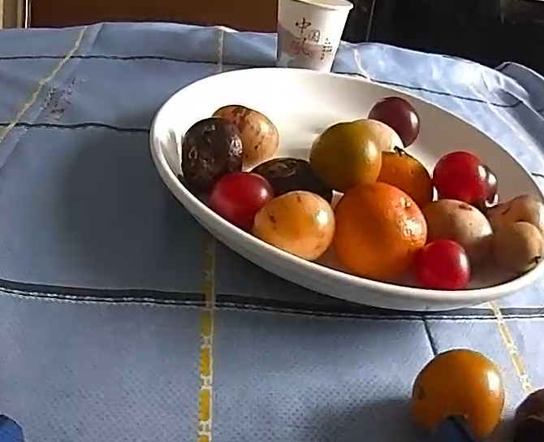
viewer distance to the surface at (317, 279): 21 centimeters.
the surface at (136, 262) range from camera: 24 centimeters.
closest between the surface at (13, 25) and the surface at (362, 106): The surface at (362, 106).
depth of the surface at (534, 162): 44 centimeters.
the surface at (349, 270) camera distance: 24 centimeters.
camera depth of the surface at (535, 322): 26 centimeters.
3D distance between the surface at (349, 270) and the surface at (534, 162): 31 centimeters.
